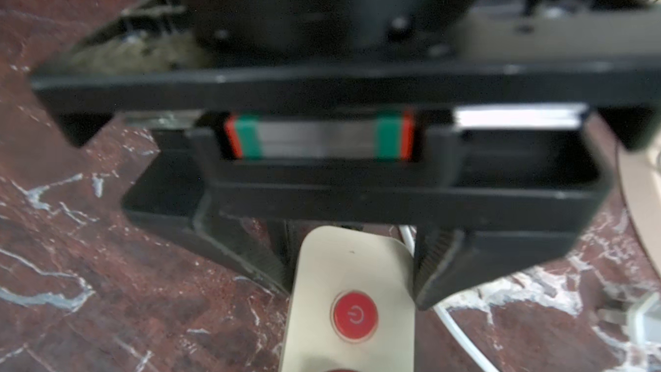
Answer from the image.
The distance between the lens and the round red button seen at (354, 308) is 12 cm.
